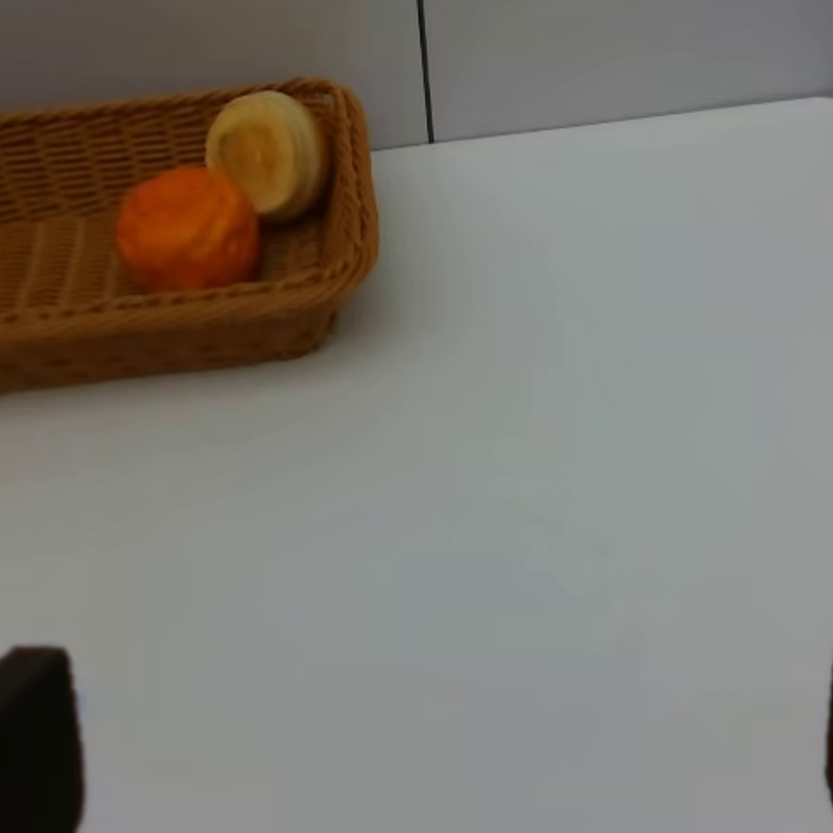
The fruit at x=186, y=229, relative to the gripper: left side or right side?
Answer:
Measured against the claw, the fruit at x=186, y=229 lies left.
If the gripper moves 20 cm in the direction it points, is it still short of the fruit at x=186, y=229, or not? True or false?
Answer:
True
